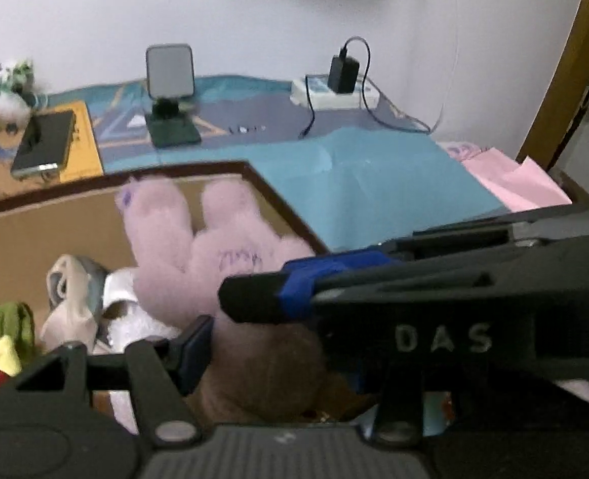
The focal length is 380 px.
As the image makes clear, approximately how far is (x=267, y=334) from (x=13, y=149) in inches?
19.00

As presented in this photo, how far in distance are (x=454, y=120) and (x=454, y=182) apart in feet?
1.928

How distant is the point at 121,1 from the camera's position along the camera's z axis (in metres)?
0.451

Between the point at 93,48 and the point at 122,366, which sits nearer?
the point at 122,366

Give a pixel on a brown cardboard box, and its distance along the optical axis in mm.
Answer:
[185, 172], 279 mm

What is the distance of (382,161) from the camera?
556 millimetres

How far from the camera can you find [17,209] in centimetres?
21.4

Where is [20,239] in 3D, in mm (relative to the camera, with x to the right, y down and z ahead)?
(-200, 1, 223)

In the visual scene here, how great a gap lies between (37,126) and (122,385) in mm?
518

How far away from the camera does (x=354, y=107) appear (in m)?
0.683

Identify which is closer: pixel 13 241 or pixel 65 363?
pixel 65 363

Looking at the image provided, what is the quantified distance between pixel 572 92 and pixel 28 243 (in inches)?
71.62

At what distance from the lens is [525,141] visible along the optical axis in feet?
4.495

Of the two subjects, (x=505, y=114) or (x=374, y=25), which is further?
(x=505, y=114)

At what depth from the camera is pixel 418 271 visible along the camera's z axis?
8.8cm

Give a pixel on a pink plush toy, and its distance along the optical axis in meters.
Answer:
[221,247], 0.175 meters

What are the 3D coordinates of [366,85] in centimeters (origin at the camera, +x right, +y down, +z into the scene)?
(15.2, -31.9, 73.3)

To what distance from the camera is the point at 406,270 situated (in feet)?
0.297

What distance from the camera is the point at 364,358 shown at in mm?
84
